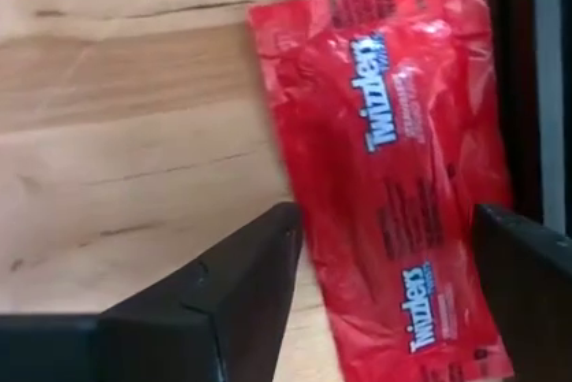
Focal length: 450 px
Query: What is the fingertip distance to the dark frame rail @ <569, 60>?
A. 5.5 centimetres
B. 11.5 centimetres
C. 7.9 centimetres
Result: A. 5.5 centimetres
